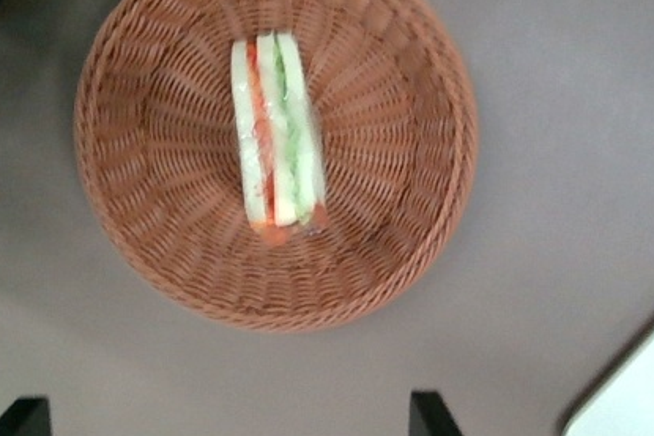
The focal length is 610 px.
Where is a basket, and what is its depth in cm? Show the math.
Location: (390, 88)
Opposite edges: (76, 133), (476, 133)
Apparent span = 476 − 76 = 400 px
True span ≈ 29.0 cm
Depth = focal length × true span ÷ apparent span = 610 × 29.0 ÷ 400 = 44.2 cm
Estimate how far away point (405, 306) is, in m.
0.533
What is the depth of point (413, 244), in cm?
46.7
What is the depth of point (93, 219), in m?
0.526
